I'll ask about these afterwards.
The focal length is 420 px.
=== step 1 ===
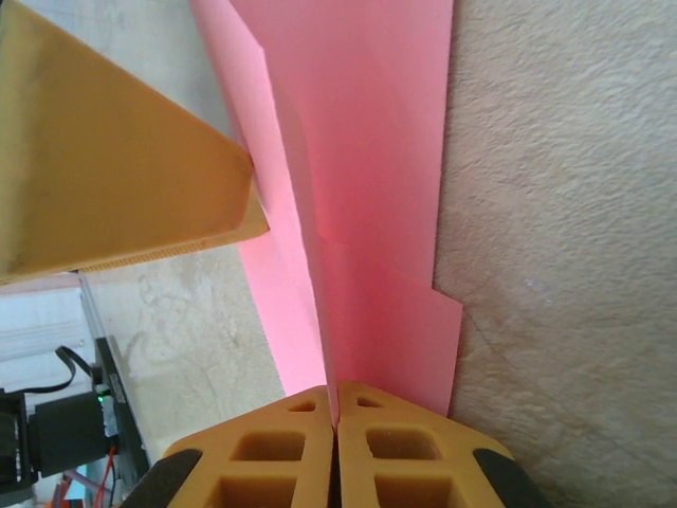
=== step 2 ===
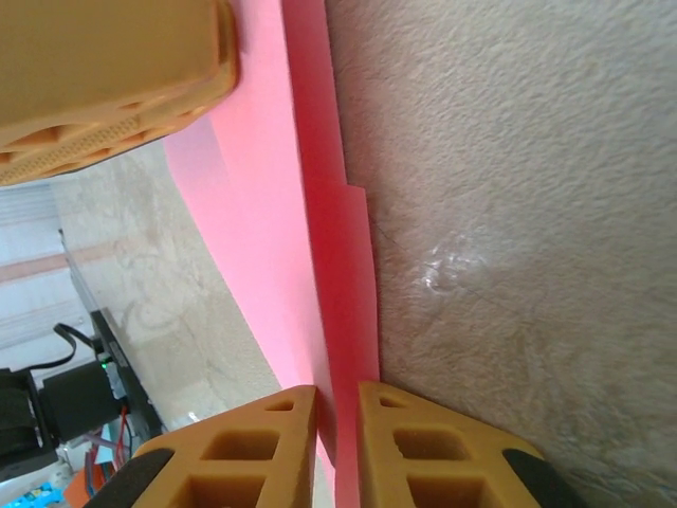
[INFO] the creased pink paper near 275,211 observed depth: 93 mm.
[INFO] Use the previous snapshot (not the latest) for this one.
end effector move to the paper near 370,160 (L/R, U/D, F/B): 6 mm to the right; 50 mm up; 18 mm forward.
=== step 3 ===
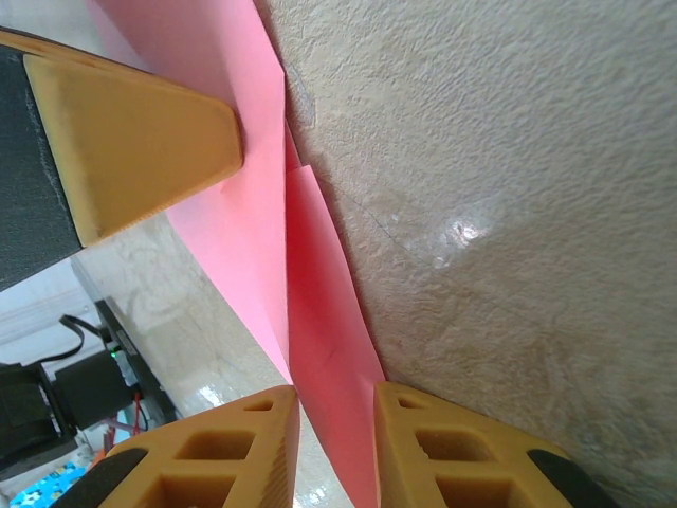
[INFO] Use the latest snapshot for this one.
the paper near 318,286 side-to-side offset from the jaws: 5 mm to the left.
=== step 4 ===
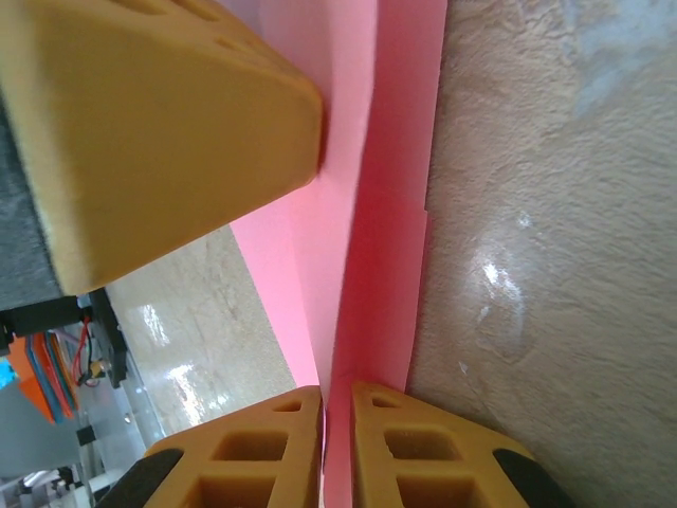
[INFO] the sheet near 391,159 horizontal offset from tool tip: 9 mm to the right.
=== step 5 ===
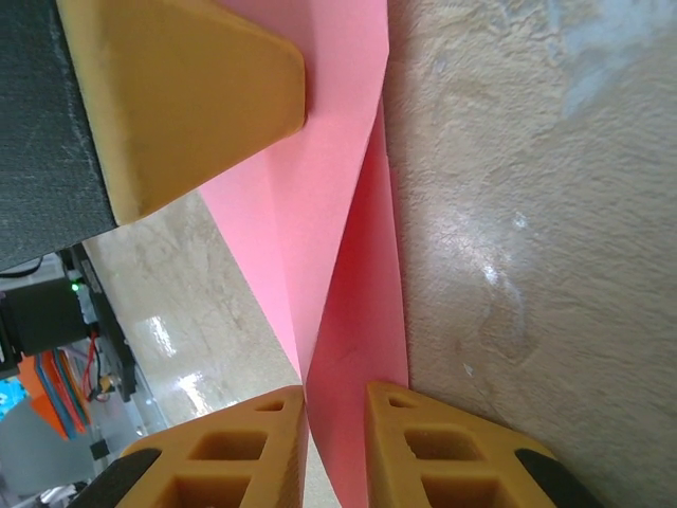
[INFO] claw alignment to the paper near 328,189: 2 mm to the left; 45 mm up.
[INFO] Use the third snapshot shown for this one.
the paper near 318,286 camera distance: 94 mm.
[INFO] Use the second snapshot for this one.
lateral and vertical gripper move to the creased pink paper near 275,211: 14 mm to the left; 39 mm up.
